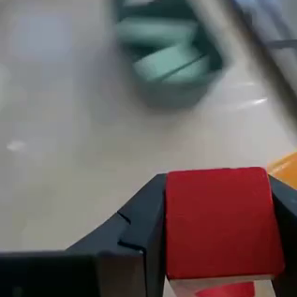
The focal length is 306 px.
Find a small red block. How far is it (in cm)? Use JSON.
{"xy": [219, 220], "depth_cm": 7.9}
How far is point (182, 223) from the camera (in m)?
0.08
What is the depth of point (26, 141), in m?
0.27
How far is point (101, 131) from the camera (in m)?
0.30
